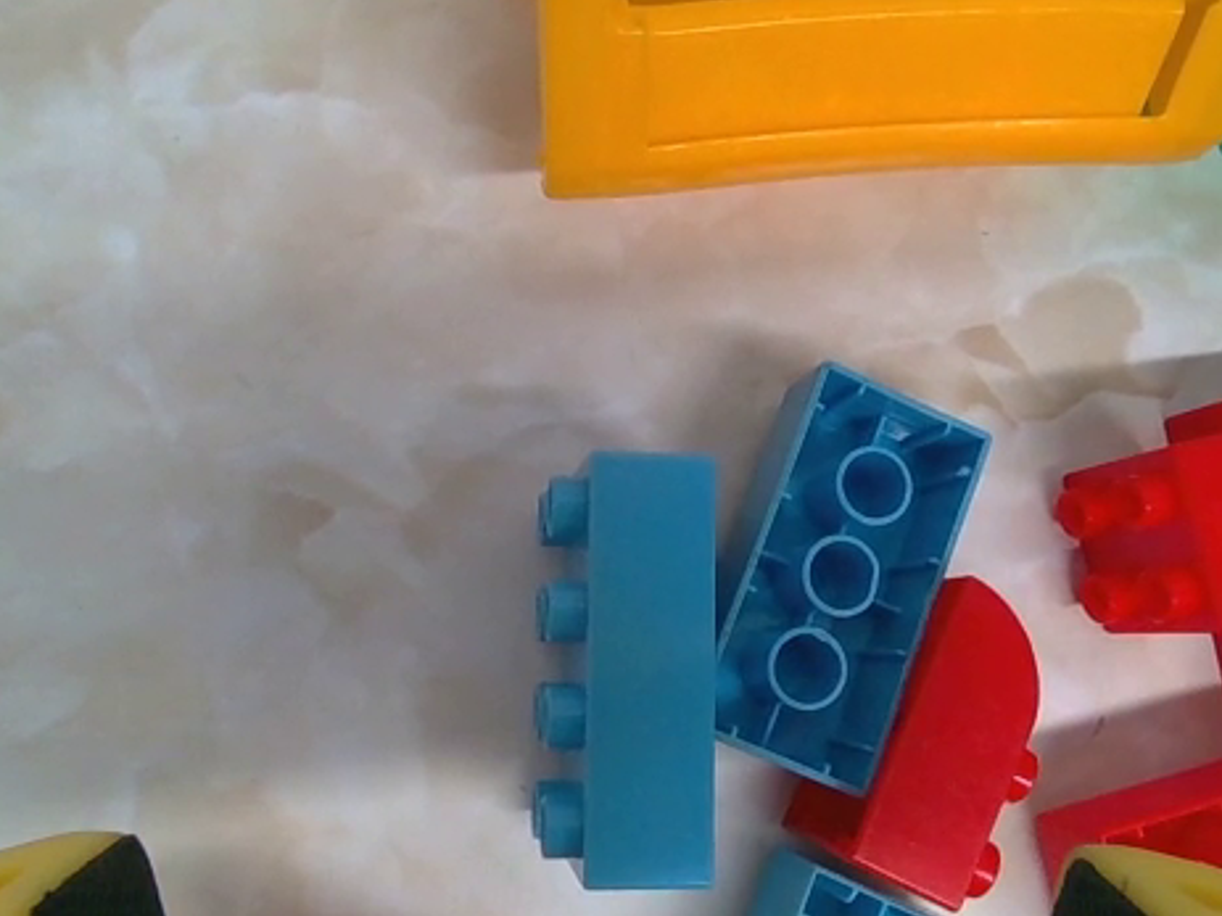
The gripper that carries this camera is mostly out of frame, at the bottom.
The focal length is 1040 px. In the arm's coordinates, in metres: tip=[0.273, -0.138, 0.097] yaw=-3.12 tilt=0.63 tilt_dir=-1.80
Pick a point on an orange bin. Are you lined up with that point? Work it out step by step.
Orange bin: pixel (748, 22)
Spot straight below the gripper: (521, 804)
Error right in the image ≈ 0.028 m
Error up in the image ≈ 0.114 m
Image right, in the arm's axes = (cos(yaw), sin(yaw)) = (cos(-3.12), sin(-3.12)) = (-1.000, -0.022)
Image up, in the arm's axes = (-sin(yaw), cos(yaw)) = (0.022, -1.000)
Move = error right · image right + error up · image up = 0.028 · (-1.000, -0.022) + 0.114 · (0.022, -1.000) = (-0.025, -0.115) m
Target = tip + move = (0.273, -0.138) + (-0.025, -0.115) = (0.248, -0.253) m
Length of the move = √((-0.025)² + (-0.115)²) = 0.118 m
Lined up (within 0.02 m)? 0.118 ≥ 0.02, so no
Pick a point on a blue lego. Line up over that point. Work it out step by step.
Blue lego: pixel (629, 716)
Spot straight below the gripper: (521, 804)
Error right in the image ≈ 0.013 m
Error up in the image ≈ 0.014 m
Image right, in the arm's axes = (cos(yaw), sin(yaw)) = (cos(-3.12), sin(-3.12)) = (-1.000, -0.022)
Image up, in the arm's axes = (-sin(yaw), cos(yaw)) = (0.022, -1.000)
Move = error right · image right + error up · image up = 0.013 · (-1.000, -0.022) + 0.014 · (0.022, -1.000) = (-0.013, -0.014) m
Target = tip + move = (0.273, -0.138) + (-0.013, -0.014) = (0.260, -0.152) m
Length of the move = √((-0.013)² + (-0.014)²) = 0.019 m
Lined up before moving (within 0.02 m)? 0.019 < 0.02, so yes
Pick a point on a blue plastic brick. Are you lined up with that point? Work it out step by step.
Blue plastic brick: pixel (840, 542)
Spot straight below the gripper: (521, 804)
Error right in the image ≈ 0.050 m
Error up in the image ≈ 0.041 m
Image right, in the arm's axes = (cos(yaw), sin(yaw)) = (cos(-3.12), sin(-3.12)) = (-1.000, -0.022)
Image up, in the arm's axes = (-sin(yaw), cos(yaw)) = (0.022, -1.000)
Move = error right · image right + error up · image up = 0.050 · (-1.000, -0.022) + 0.041 · (0.022, -1.000) = (-0.049, -0.042) m
Target = tip + move = (0.273, -0.138) + (-0.049, -0.042) = (0.224, -0.180) m
Length of the move = √((-0.049)² + (-0.042)²) = 0.065 m
Lined up (within 0.02 m)? 0.065 ≥ 0.02, so no
